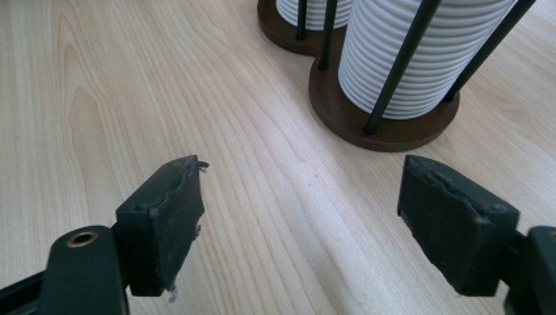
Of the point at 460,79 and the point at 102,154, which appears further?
the point at 102,154

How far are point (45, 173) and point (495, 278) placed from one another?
250 mm

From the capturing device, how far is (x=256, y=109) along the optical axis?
216 mm

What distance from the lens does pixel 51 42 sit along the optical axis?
26.2 centimetres

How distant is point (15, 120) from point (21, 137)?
2.0 centimetres

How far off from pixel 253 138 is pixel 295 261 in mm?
88

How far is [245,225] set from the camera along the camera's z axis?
17.4 cm

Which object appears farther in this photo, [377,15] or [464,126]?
[464,126]

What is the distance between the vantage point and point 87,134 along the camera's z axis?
21.1 cm

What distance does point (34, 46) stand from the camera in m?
0.261

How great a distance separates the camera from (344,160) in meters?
0.192

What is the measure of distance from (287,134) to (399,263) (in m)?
0.107

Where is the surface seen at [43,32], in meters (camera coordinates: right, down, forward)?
(-0.223, -0.119, 0.270)

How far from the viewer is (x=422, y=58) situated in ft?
0.489

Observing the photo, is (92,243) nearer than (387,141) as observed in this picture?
Yes

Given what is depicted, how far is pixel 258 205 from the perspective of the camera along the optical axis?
180mm

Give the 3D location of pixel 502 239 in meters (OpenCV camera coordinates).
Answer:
(0.051, 0.019, 0.064)
